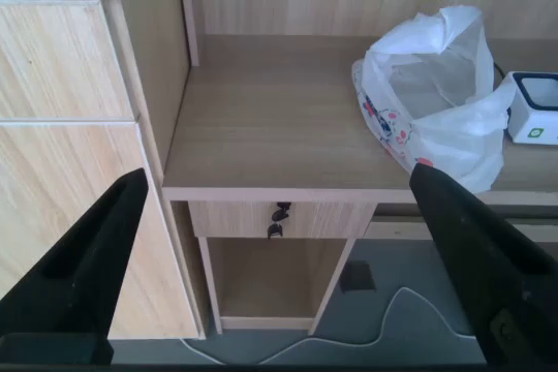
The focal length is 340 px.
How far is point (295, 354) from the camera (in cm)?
95.8
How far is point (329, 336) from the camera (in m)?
0.990
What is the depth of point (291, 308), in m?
0.907
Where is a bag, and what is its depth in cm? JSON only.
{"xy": [446, 125], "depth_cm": 44.2}
